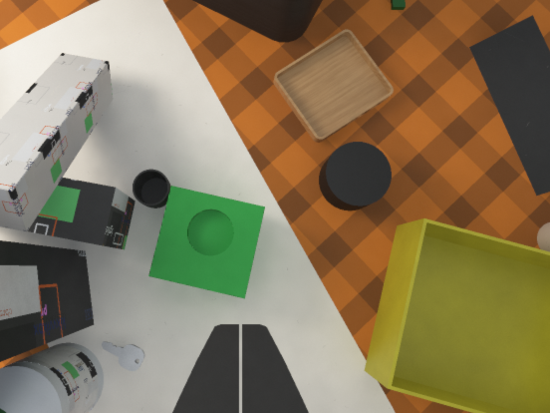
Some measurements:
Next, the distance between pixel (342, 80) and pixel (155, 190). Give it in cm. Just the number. 20.0
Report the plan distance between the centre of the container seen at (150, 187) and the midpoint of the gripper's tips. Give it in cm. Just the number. 11.3
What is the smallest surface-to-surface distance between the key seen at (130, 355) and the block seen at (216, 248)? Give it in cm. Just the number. 6.3
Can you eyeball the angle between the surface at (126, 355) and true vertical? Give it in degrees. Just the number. 89
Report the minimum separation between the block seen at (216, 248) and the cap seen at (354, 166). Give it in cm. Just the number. 5.8
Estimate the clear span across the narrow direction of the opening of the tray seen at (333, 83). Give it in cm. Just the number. 7.0
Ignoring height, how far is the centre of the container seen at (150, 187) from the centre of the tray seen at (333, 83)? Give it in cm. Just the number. 19.0
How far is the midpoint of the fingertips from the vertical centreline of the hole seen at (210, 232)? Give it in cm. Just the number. 5.1
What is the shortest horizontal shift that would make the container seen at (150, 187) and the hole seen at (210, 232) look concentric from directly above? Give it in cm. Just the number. 6.5
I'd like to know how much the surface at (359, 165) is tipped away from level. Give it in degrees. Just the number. 0
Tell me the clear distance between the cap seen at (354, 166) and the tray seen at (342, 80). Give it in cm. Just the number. 1.6
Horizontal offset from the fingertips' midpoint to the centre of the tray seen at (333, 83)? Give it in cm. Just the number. 20.6
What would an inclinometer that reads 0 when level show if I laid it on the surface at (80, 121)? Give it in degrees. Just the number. 90
